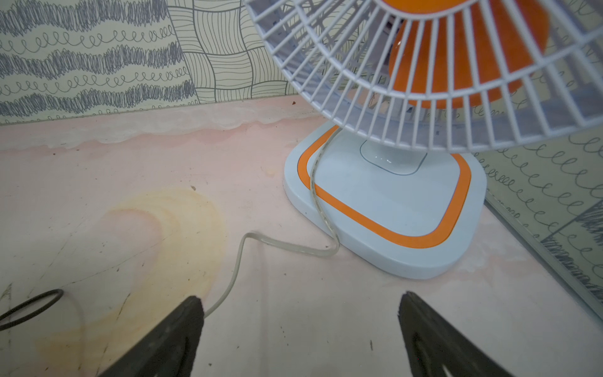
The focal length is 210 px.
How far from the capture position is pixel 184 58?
1.157 ft

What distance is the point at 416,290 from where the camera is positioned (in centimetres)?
16.9

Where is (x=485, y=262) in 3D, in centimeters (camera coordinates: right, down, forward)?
(16.3, 6.4, 18.4)

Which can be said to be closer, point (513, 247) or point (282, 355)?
point (282, 355)

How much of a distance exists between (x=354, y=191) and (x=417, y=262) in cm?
7.7

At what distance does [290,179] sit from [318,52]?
0.392 feet

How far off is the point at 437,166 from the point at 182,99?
0.423 meters

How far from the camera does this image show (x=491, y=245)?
194 mm

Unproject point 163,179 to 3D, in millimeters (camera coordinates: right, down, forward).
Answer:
(-161, -5, 253)

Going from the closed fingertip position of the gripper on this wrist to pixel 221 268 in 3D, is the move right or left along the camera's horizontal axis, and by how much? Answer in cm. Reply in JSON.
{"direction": "left", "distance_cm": 6.7}

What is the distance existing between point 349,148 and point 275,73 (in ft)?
0.774

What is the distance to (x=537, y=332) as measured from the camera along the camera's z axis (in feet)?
0.496

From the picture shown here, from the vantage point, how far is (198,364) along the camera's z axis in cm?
14.0

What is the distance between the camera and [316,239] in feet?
0.657

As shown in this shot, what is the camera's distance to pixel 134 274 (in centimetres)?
17.9

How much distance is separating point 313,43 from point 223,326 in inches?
7.49

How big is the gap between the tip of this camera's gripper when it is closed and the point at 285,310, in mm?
77

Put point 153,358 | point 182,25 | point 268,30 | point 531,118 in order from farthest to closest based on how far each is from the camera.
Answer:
point 182,25 > point 268,30 > point 531,118 > point 153,358

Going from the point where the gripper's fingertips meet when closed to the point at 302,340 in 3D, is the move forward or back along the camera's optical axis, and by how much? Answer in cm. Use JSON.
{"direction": "forward", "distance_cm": 5.4}

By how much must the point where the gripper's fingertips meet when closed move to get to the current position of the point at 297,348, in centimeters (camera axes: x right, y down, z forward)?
(-0.1, 5.5, 5.0)

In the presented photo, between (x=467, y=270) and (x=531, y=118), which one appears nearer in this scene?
(x=531, y=118)

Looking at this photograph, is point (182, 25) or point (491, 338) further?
point (182, 25)

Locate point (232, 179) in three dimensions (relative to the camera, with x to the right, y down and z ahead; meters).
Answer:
(-0.079, -0.006, 0.253)

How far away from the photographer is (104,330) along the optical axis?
0.502 feet

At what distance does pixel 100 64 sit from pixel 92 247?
0.297m

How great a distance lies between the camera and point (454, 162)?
23.6 centimetres

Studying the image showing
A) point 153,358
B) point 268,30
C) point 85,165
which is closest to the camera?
point 153,358
